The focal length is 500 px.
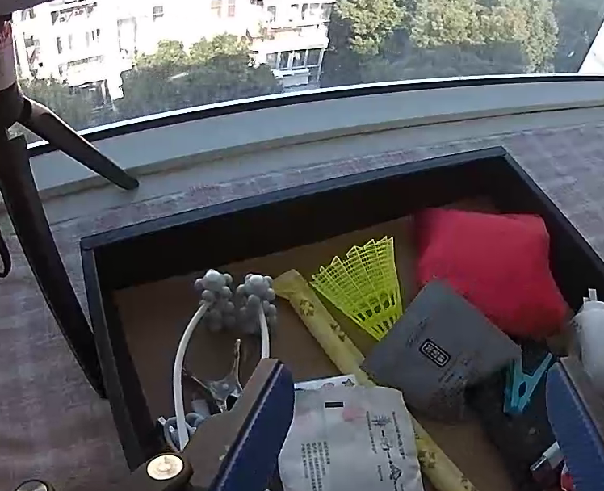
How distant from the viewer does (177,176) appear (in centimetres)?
40.9

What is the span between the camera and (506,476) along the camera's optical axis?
265mm

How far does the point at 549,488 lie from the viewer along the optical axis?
0.26 metres

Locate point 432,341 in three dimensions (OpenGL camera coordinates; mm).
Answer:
(77, -58, -289)

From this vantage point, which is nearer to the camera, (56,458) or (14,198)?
(14,198)

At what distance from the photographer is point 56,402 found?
0.28 m

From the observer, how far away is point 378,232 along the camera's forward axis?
388 millimetres

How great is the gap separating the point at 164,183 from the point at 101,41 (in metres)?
0.13

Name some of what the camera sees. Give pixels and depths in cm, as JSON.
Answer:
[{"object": "red cushion", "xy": [487, 261], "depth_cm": 31.7}, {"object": "black tray", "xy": [301, 204], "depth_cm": 35.0}, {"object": "grey pouch", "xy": [438, 349], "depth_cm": 28.6}]

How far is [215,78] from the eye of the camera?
16.42 inches

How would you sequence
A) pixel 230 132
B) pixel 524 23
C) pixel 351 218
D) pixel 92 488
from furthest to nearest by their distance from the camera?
1. pixel 524 23
2. pixel 230 132
3. pixel 351 218
4. pixel 92 488

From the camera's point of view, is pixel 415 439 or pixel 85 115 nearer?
pixel 415 439

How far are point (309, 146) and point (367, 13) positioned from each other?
0.13 meters

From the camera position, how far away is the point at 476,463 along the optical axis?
270mm

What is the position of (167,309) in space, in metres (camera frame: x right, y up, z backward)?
(-0.093, -0.043, -0.329)

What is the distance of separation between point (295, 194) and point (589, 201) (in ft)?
1.02

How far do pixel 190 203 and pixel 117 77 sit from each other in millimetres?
124

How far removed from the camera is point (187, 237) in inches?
12.92
